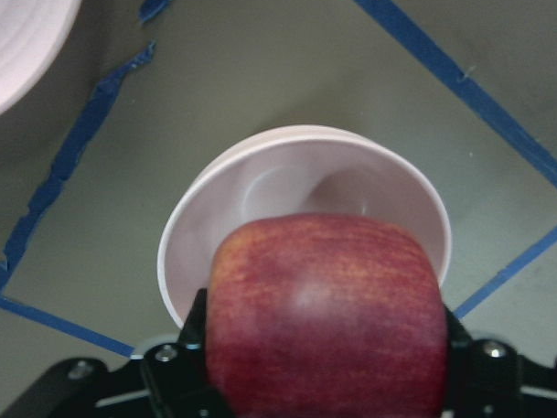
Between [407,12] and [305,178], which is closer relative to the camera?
[407,12]

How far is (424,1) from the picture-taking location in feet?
0.58

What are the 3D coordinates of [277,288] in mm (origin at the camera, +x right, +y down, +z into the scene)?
(0, 21, 112)

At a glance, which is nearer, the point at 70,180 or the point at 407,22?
the point at 407,22

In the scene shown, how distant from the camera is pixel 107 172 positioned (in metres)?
0.20

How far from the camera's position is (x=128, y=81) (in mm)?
183

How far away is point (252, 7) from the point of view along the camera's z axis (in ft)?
0.57

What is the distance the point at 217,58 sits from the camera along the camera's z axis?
0.18 m

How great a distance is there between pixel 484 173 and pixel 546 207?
0.05 metres

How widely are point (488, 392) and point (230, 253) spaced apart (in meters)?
0.07

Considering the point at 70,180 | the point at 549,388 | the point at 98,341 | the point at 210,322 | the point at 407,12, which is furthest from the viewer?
the point at 98,341

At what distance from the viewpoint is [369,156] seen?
196 millimetres

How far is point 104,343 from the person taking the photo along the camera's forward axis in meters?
0.26

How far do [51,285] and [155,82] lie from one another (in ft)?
0.43

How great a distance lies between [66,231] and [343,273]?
164 millimetres

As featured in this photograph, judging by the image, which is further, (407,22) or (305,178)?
(305,178)

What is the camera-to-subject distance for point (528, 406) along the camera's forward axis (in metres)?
0.09

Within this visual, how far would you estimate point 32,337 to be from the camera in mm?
253

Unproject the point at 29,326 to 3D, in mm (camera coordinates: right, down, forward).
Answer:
(-143, 67, 248)

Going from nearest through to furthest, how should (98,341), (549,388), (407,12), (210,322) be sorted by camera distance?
1. (549,388)
2. (210,322)
3. (407,12)
4. (98,341)

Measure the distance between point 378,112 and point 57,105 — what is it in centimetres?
14.3

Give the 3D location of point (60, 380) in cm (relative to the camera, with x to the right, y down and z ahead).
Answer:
(-4.8, 3.8, 9.5)
